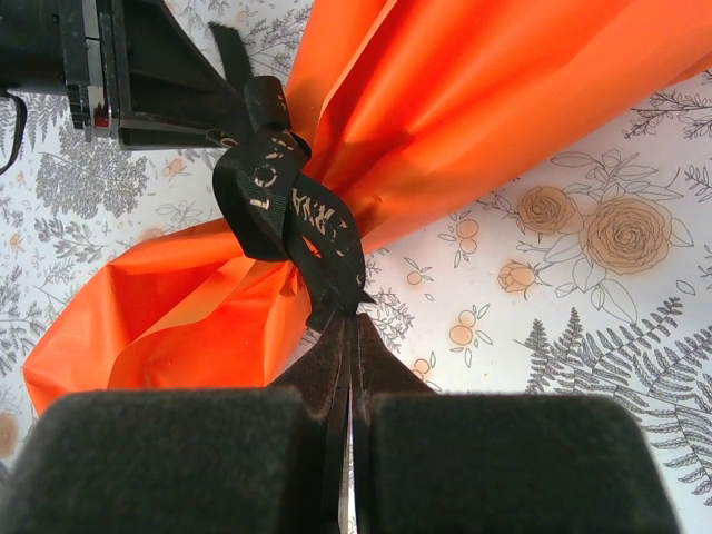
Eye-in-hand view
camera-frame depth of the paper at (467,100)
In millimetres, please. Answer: approx. 185mm
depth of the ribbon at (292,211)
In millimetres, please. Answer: approx. 169mm
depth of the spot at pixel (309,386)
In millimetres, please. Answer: approx. 82mm
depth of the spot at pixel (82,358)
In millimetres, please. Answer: approx. 237mm
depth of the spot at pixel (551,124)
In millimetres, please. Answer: approx. 172mm
